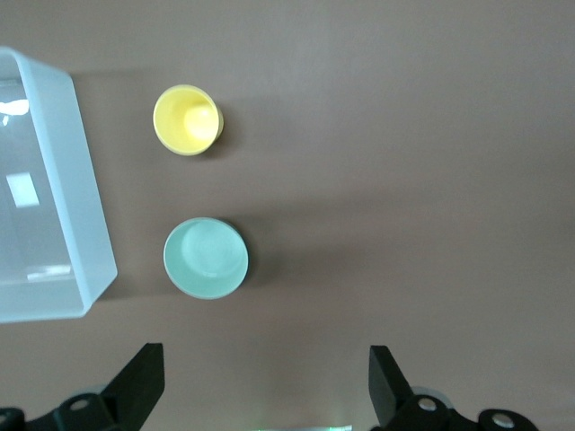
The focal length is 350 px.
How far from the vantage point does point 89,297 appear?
0.46m

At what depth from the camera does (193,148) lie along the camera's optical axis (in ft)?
1.44

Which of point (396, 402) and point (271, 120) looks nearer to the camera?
point (396, 402)

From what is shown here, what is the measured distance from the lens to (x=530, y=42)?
0.46 meters

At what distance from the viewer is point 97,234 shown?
498mm

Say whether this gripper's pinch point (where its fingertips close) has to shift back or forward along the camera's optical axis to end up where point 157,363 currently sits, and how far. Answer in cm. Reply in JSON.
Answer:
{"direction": "back", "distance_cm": 2.0}

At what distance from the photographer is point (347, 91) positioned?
1.553 ft

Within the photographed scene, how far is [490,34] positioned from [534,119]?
0.13m

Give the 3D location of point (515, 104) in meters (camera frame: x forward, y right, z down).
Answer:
(0.475, 0.310, -0.158)

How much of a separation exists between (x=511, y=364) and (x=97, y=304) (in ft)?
2.29

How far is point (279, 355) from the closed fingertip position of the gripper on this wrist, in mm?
450

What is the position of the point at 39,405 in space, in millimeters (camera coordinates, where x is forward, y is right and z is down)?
(614, -446, 331)

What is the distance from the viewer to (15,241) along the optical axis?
52.9 cm

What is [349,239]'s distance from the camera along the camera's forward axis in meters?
0.53

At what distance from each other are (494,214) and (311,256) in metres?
0.28

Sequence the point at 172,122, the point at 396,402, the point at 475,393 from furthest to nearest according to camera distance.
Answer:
the point at 475,393, the point at 172,122, the point at 396,402

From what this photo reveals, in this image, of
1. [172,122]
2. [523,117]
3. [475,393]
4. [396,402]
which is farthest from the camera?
[475,393]

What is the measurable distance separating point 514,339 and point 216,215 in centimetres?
52.5

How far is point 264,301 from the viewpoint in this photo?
0.56m

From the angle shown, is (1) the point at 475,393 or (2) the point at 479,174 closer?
(2) the point at 479,174

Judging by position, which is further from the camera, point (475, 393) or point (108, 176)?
point (475, 393)

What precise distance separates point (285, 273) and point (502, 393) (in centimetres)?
43.8

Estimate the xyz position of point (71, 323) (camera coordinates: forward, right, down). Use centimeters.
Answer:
(57.2, -36.3, 17.3)

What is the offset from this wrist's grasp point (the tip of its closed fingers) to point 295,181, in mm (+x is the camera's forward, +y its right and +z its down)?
(343, 17, -117)

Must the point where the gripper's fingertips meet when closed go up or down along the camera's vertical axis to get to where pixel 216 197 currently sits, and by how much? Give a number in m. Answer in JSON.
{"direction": "up", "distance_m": 0.094}

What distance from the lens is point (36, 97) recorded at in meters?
0.39

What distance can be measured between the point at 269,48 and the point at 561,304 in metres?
0.60
